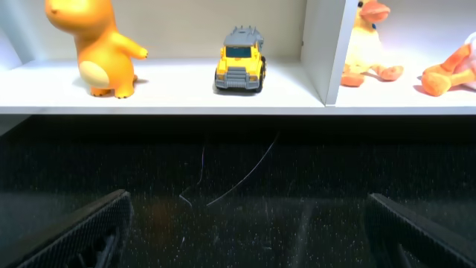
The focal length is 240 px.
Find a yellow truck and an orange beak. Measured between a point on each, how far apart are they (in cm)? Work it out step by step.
Yellow truck: at (240, 73), depth ≈ 30.5 cm
Orange beak: at (375, 11), depth ≈ 32.4 cm
Offset in the image plane ≈ 20.5 cm
Depth offset = 32.4 - 30.5 = 1.9 cm
Distance = √(offset in the image plane² + depth offset²) = √(20.5² + 1.9²) = 20.6 cm
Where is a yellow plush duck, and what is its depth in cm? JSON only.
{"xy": [364, 56], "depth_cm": 34.4}
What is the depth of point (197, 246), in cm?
24.8
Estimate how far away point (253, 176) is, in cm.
33.3
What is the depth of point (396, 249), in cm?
7.4
